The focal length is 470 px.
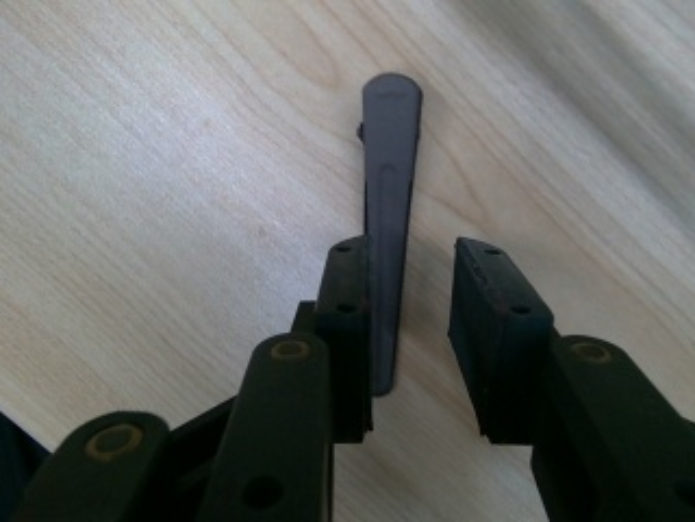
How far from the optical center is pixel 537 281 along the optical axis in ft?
0.370

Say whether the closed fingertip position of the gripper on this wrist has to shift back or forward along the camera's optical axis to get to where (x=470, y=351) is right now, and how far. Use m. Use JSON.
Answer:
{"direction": "back", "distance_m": 0.027}

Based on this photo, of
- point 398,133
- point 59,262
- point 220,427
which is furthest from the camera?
point 59,262

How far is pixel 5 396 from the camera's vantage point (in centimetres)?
14.2

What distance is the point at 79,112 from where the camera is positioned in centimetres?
12.3

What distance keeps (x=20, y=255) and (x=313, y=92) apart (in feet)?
0.301

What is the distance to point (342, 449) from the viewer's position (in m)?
0.128

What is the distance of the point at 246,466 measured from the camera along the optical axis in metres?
0.051

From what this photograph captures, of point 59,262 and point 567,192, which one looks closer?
point 567,192

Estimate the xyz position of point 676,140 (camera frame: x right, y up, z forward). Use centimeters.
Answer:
(7.5, 2.8, 10.3)

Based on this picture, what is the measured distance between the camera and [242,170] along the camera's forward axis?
4.70 inches

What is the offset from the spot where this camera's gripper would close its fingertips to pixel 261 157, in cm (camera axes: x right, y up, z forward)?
(-3.6, 3.2, 0.6)

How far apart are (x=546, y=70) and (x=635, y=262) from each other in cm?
5.0

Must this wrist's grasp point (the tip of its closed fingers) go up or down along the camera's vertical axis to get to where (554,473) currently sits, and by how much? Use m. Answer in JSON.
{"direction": "down", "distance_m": 0.024}

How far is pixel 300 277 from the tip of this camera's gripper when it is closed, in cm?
2.9

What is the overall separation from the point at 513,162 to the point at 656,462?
0.076 meters

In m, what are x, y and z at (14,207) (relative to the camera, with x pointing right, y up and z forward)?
(-0.089, 0.014, 0.131)

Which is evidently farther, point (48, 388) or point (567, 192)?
point (48, 388)

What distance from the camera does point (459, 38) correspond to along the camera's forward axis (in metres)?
0.106

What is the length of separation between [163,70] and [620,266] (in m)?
0.121

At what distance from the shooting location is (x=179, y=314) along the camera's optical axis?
5.06 inches

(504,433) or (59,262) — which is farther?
(59,262)

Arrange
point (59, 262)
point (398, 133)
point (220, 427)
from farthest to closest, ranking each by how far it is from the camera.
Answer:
point (59, 262) → point (398, 133) → point (220, 427)

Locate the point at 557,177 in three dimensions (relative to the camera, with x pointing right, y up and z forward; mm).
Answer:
(49, 20, 108)

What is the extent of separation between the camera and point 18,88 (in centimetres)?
12.5

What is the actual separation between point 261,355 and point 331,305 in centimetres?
1.3
